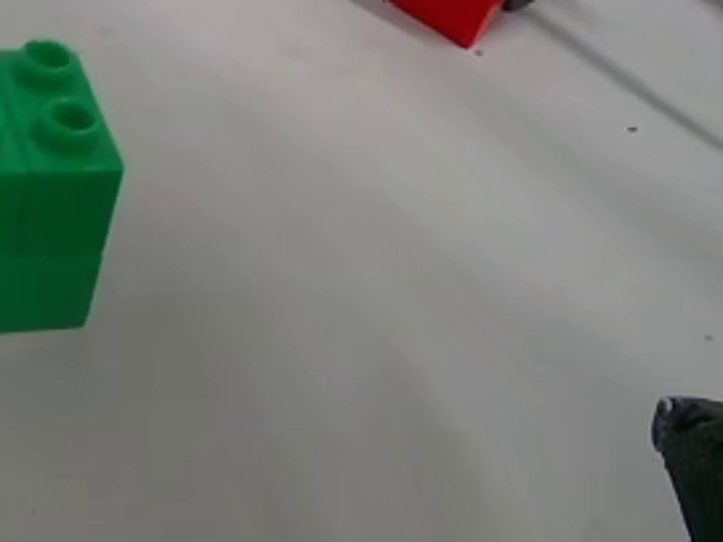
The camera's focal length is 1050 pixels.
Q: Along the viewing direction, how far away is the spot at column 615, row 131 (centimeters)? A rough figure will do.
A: ~31 cm.
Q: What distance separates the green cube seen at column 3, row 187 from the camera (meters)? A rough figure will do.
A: ~0.15 m.
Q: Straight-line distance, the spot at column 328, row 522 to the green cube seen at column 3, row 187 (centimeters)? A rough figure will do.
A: ~7 cm.
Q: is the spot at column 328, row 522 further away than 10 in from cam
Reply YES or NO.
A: NO.
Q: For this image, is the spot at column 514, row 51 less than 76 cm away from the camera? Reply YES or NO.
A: YES.
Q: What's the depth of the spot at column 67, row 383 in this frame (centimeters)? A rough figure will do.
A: ~17 cm.
